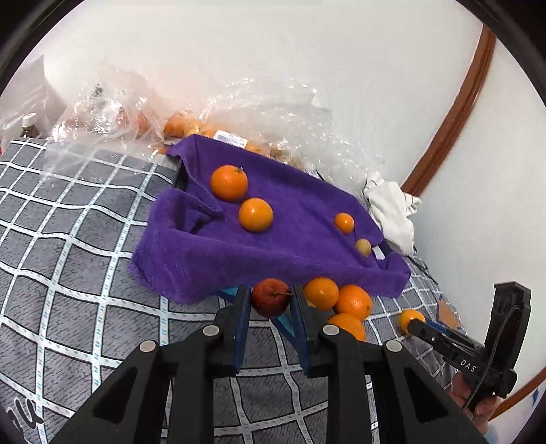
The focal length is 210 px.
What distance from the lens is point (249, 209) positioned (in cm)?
20.2

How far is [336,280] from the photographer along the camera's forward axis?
19.4 cm

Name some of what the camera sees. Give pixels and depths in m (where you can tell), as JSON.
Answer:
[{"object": "grey checked cover", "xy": [68, 239]}, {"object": "purple towel", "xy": [290, 224], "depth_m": 0.265}, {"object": "pale round fruit", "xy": [362, 247], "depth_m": 0.285}, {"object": "red apple", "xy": [271, 296], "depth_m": 0.110}]

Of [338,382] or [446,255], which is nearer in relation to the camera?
[338,382]

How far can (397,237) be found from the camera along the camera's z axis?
0.39 metres

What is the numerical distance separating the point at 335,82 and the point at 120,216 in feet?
1.65

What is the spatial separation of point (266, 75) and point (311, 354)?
1.548 ft

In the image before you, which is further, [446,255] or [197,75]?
[446,255]

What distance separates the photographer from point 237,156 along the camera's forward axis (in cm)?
29.1

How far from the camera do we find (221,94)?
32.2cm

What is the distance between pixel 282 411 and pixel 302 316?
7.8cm

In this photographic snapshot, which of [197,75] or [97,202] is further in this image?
[197,75]

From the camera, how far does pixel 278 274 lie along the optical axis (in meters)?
0.17

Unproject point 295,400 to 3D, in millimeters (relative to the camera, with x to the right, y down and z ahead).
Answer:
(17, 111, 109)

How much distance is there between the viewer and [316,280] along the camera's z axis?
0.580ft

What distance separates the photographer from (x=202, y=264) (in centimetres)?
13.2

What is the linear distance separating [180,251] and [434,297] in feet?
1.62

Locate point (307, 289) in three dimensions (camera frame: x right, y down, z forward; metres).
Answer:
(0.032, 0.045, 0.174)
